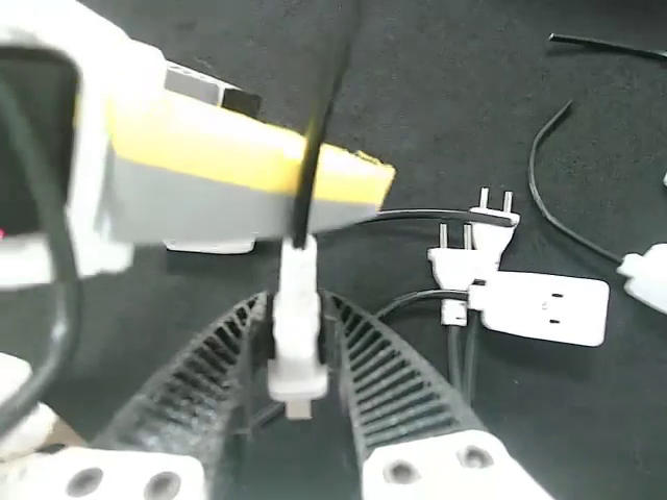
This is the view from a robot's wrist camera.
For my lab report, what is the width of the white plug located at [552, 307]? Report lengths in millimetres.
Answer:
29 millimeters, roughly.
What is the distance between the camera and the white plug located at [552, 307]? Report lengths in millimetres.
Answer:
About 210 millimeters.
